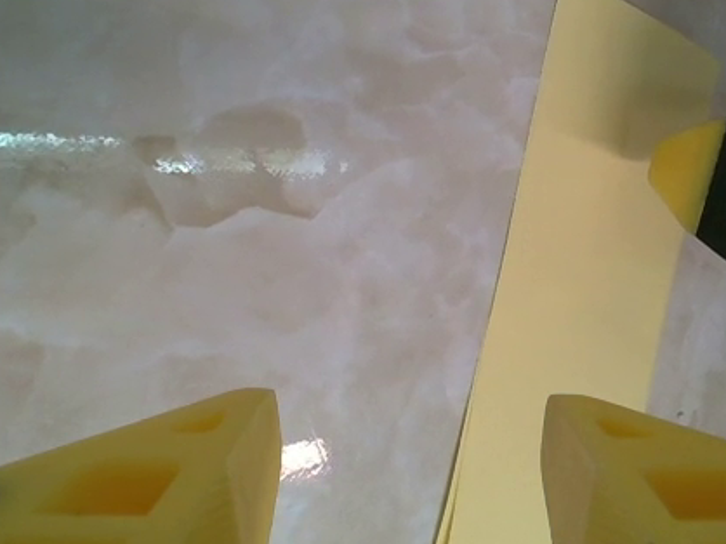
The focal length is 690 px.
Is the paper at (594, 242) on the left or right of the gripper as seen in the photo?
right

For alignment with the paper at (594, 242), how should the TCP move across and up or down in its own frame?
right: 6.4 cm, down: 5.4 cm

